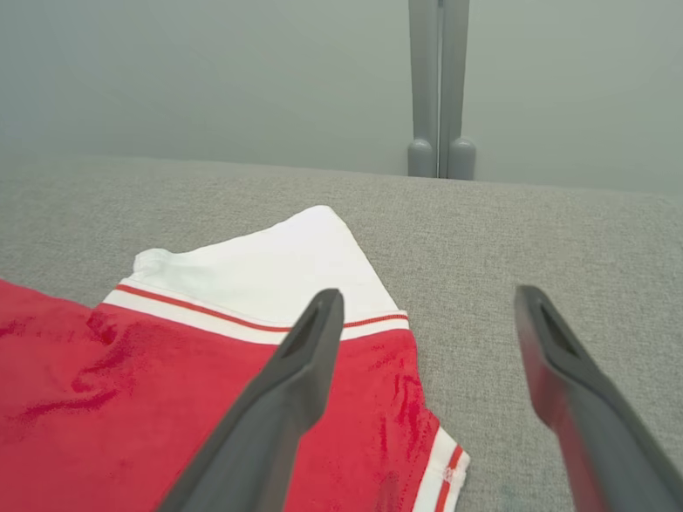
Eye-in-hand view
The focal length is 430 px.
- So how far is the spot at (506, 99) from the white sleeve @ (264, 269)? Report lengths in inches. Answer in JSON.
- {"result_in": 16.6}
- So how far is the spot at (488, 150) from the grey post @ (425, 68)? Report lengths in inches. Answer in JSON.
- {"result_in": 5.7}
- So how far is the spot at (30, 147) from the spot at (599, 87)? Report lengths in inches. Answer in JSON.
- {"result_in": 36.1}
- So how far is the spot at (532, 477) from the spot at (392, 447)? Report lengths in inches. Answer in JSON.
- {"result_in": 2.5}
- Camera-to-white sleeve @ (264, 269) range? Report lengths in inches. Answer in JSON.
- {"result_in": 11.1}
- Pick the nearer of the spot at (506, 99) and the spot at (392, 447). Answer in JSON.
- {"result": "spot at (392, 447)"}
